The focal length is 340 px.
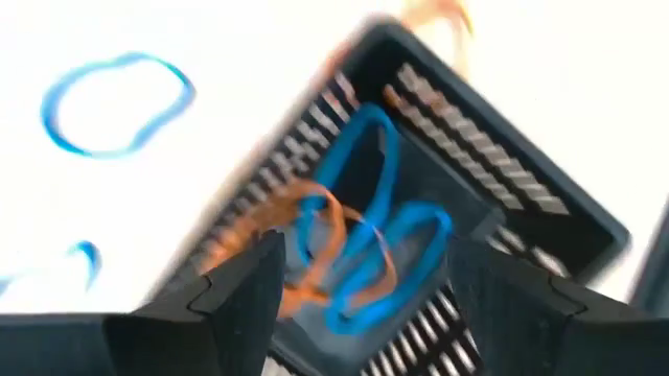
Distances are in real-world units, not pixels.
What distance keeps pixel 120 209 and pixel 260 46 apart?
103 mm

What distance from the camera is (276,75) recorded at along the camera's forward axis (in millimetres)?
152

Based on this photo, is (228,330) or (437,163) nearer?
(228,330)

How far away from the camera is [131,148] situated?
0.16 m

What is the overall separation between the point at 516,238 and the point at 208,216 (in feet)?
0.46

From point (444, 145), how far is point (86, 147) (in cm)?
16.5

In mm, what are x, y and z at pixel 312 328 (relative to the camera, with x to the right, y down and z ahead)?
(-13, 69, 169)

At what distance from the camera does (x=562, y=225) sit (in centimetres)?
12.2

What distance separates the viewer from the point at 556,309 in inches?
2.38

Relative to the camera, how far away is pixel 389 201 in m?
0.16

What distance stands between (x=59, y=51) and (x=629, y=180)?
0.27 metres

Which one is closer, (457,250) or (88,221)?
(457,250)

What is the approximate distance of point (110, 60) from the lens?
152mm

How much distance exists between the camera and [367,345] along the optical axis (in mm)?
169

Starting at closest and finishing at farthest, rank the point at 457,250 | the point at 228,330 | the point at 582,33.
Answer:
the point at 228,330
the point at 457,250
the point at 582,33

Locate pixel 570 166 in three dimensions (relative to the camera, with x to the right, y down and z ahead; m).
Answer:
(0.108, -0.011, 0.155)

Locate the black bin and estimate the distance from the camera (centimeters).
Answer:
(544, 209), 12.7 centimeters

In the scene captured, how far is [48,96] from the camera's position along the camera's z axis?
155 mm
